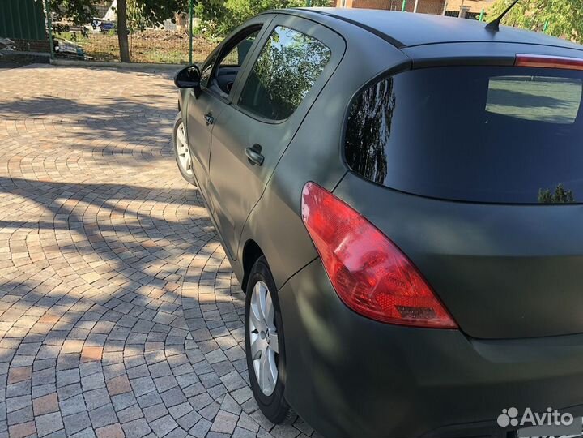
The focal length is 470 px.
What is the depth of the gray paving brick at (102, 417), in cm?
237.6
